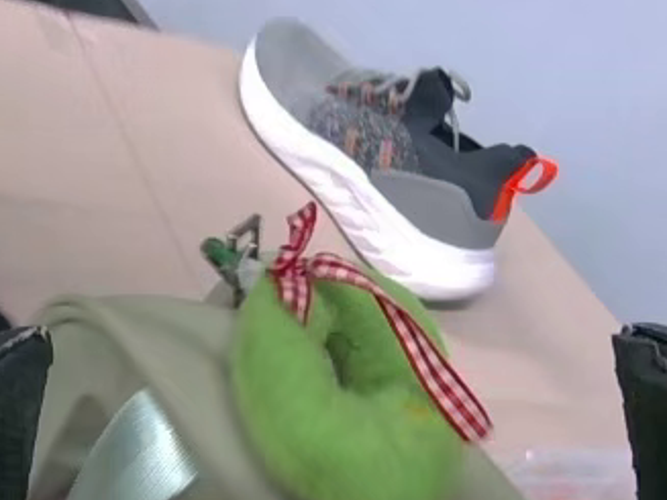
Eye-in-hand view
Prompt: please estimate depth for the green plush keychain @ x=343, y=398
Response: approx. 17.4 centimeters

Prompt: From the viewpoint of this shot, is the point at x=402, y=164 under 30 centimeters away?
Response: no

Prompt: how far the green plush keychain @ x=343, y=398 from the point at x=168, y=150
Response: approx. 36.6 centimeters

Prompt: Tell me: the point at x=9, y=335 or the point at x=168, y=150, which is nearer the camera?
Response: the point at x=9, y=335

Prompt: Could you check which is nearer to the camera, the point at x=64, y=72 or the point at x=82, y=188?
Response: the point at x=82, y=188

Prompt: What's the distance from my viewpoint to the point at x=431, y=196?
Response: approx. 50.2 centimeters

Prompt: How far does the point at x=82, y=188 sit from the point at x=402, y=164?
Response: approx. 19.7 centimeters

